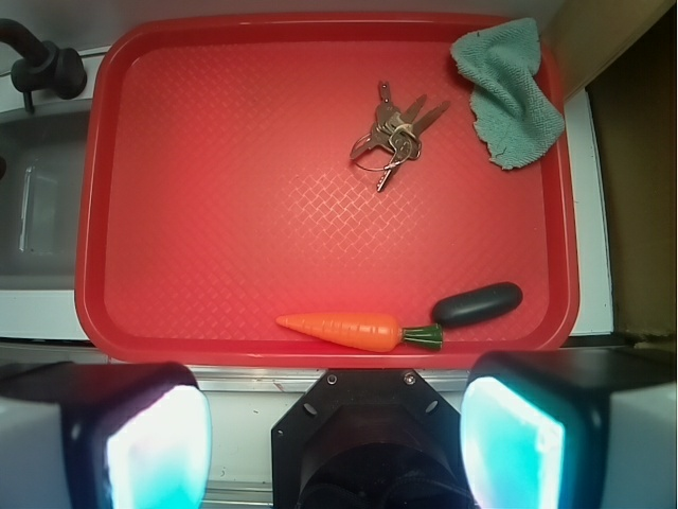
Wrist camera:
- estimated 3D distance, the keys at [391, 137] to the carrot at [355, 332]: 16.8 cm
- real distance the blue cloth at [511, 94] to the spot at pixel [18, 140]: 48.2 cm
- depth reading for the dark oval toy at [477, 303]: 27.1 cm
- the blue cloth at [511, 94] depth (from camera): 28.8 cm
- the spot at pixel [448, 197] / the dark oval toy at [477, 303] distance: 9.3 cm
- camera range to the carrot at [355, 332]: 27.1 cm
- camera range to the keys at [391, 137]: 30.1 cm
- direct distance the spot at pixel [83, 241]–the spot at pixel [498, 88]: 38.3 cm
